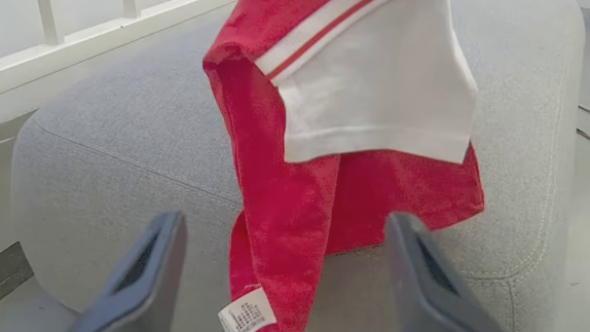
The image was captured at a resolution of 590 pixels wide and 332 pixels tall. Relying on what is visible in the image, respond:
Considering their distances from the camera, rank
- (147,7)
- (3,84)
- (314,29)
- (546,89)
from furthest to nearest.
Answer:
(147,7) > (3,84) > (546,89) > (314,29)

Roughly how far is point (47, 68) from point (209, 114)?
0.48 m

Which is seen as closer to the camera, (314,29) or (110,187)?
(314,29)

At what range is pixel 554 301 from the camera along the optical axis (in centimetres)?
38.5

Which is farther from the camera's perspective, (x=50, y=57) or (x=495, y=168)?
(x=50, y=57)

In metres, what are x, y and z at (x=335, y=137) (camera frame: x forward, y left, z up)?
(0.289, -0.023, 0.016)

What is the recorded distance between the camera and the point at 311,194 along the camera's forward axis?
292mm

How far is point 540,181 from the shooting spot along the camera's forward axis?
0.44 metres

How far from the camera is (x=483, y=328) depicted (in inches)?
2.91

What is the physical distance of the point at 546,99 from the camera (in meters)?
0.57

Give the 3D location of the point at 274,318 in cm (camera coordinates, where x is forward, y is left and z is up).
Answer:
(30.8, 1.2, -9.5)

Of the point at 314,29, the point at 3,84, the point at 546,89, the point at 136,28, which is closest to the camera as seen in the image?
the point at 314,29

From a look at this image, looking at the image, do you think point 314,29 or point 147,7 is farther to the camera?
point 147,7

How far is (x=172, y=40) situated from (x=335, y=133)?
39.1cm

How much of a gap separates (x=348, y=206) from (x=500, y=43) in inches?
17.91

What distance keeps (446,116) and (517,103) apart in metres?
0.28

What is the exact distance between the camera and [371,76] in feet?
0.94

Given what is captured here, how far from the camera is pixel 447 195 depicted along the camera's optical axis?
33.1 cm

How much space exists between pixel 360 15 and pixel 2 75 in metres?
0.66

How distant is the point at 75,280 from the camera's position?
0.50 metres

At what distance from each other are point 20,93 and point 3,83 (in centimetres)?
27.5

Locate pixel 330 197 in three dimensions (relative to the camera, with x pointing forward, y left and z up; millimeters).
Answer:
(298, -21, -19)

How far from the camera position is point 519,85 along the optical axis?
1.885 feet
